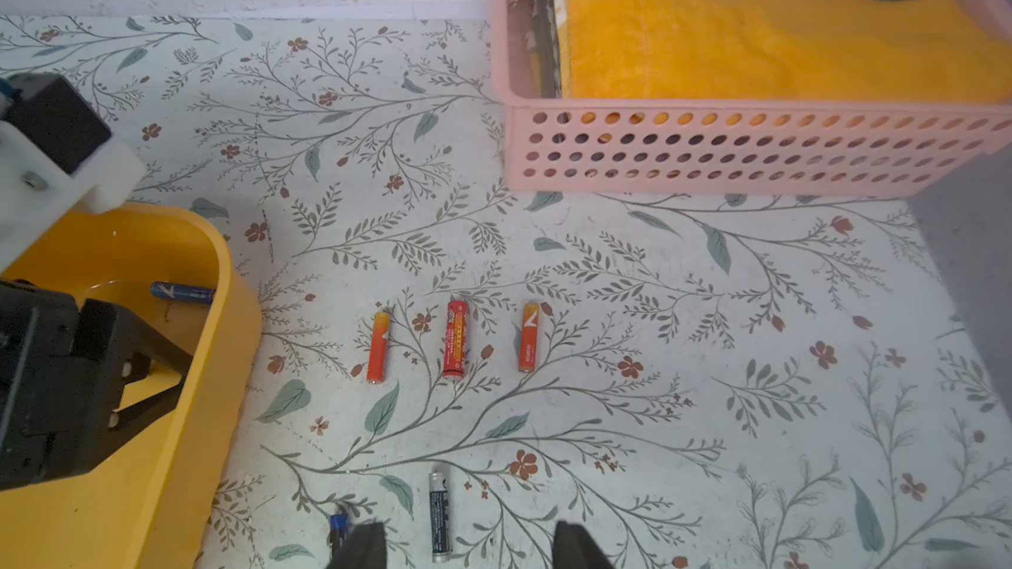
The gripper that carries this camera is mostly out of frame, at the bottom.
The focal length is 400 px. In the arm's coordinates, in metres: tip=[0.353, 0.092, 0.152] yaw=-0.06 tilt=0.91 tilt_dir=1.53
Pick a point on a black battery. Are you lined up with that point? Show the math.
Black battery: at (441, 517)
Spot straight below the gripper: (474, 536)
Gap right in the image ~ -0.019 m
Gap up in the image ~ 0.009 m
Image right, in the arm's axes = (cos(yaw), sin(yaw)) = (cos(-0.06), sin(-0.06)) = (0.998, -0.060)
Image up, in the arm's axes = (-sin(yaw), cos(yaw)) = (0.060, 0.998)
Move = gap right * image right + gap up * image up = -0.019 * (0.998, -0.060) + 0.009 * (0.060, 0.998) = (-0.018, 0.010) m
Target = tip + move = (0.353, 0.092) + (-0.018, 0.010) = (0.335, 0.102) m
Length of the move = sqrt((-0.018)**2 + 0.010**2) = 0.021 m
Lined up (within 0.02 m)? 0.021 >= 0.02, so no
